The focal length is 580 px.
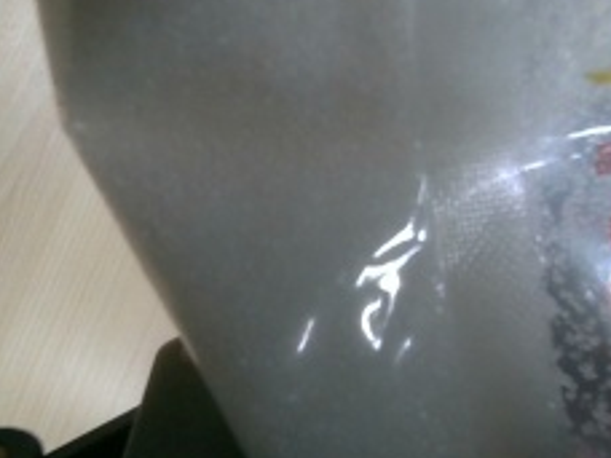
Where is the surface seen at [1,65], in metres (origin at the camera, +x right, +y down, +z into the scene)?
(-0.117, -0.063, 0.232)

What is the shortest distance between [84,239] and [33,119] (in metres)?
0.10

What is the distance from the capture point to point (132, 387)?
0.54 meters

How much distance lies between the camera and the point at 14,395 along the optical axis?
35.2 cm

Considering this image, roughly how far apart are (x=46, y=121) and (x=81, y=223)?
0.267 feet

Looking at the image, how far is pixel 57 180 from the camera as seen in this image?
0.984ft

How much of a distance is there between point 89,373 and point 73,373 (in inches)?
0.99

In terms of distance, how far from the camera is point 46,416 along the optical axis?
1.317 feet

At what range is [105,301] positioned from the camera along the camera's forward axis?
41.1 centimetres

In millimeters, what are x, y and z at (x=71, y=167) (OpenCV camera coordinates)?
(-118, -32, 304)

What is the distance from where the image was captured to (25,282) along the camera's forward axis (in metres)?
0.31

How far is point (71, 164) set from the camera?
303 millimetres

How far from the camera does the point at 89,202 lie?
33.6 centimetres

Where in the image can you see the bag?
(387, 204)
